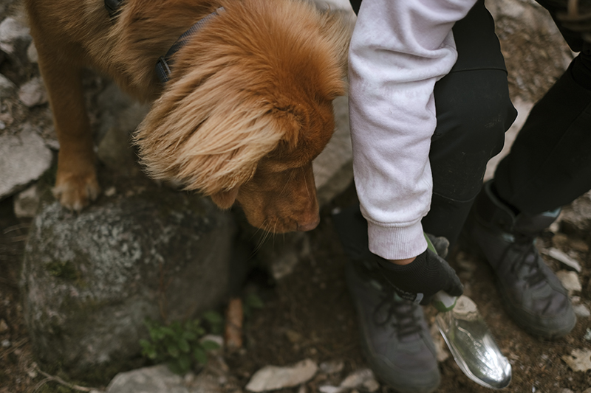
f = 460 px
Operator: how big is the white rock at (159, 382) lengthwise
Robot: 17.6 centimetres or so.
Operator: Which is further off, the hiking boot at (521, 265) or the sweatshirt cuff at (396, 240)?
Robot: The more distant is the hiking boot.
